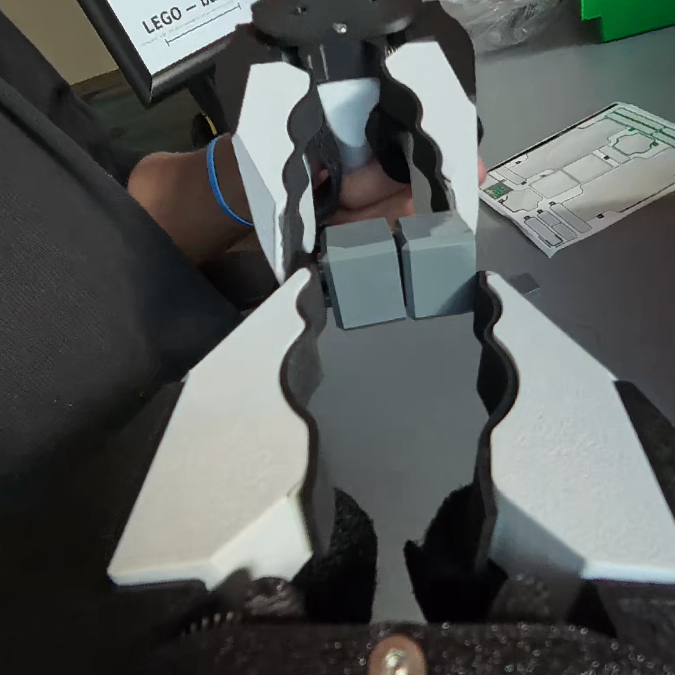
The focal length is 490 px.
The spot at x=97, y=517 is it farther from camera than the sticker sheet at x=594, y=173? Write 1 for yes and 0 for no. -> 0
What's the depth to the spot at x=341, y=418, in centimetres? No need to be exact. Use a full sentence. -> Measured from the camera, the spot at x=341, y=418 is 27cm away.
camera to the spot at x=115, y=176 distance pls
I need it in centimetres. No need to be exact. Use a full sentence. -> The range from the camera to the spot at x=115, y=176 is 36cm.
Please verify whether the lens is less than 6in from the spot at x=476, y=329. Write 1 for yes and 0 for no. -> 1
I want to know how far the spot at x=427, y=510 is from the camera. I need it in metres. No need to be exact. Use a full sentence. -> Looking through the camera, the spot at x=427, y=510 is about 0.22m away.
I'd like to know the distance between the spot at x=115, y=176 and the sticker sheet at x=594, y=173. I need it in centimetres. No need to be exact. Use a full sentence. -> As the crow flies, the spot at x=115, y=176 to the sticker sheet at x=594, y=173 is 33cm.
